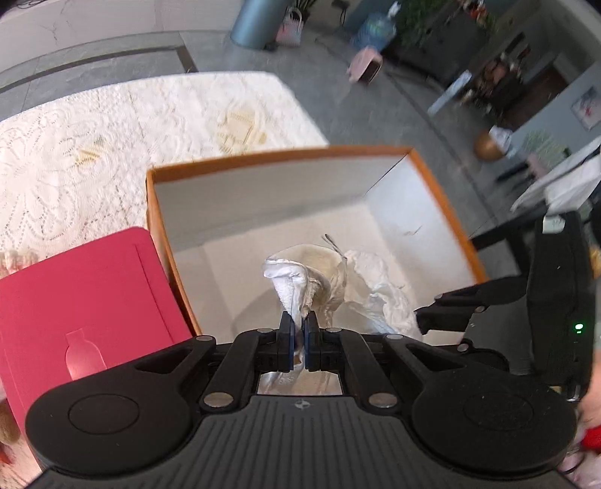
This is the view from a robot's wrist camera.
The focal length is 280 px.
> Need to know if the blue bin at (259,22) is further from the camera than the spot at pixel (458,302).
yes
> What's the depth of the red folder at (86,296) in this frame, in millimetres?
102 mm
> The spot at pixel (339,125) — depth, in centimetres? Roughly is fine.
116 cm
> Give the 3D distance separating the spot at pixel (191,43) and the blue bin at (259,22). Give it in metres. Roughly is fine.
0.36 m
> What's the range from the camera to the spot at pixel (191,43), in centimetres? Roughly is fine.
102 cm
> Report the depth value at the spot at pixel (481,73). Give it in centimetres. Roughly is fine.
307 cm
